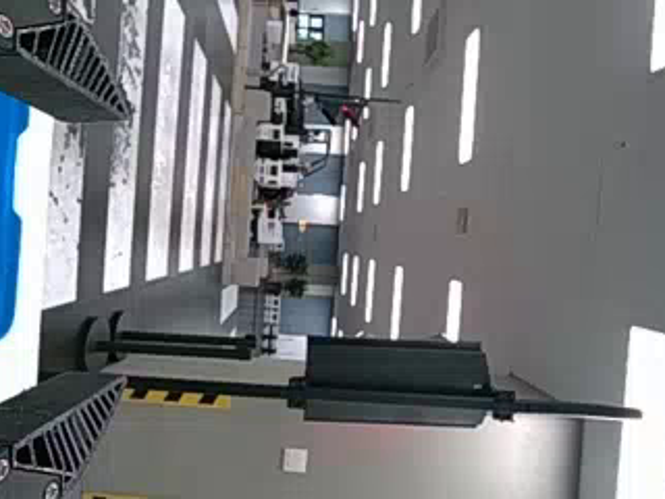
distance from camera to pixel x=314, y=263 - 10420 mm.
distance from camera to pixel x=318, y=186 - 10311 mm.
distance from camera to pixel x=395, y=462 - 2519 mm.
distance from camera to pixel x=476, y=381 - 1846 mm.
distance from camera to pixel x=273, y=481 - 2444 mm.
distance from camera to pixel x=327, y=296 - 10423 mm.
